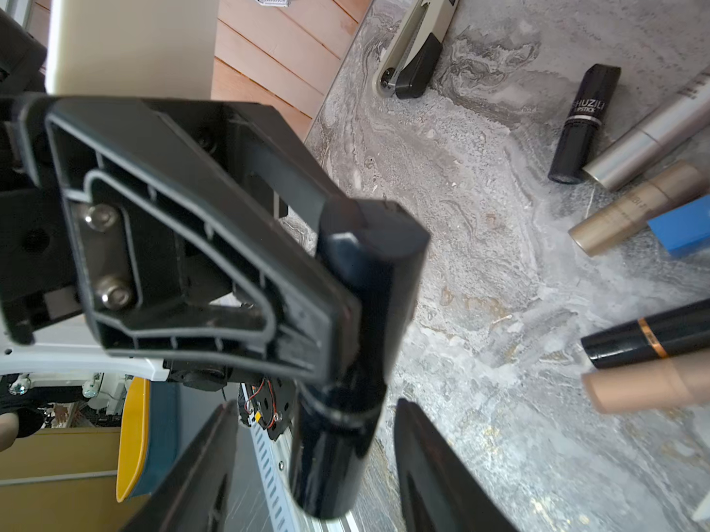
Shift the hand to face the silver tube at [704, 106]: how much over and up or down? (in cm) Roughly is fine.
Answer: right 21 and up 7
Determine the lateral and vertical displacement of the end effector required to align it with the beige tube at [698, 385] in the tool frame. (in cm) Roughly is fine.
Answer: right 18 and down 4
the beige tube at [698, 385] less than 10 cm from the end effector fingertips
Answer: No
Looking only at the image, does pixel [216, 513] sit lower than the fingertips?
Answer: Yes
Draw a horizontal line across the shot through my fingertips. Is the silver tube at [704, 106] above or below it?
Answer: Above
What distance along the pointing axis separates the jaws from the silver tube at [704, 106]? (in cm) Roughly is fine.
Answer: 13
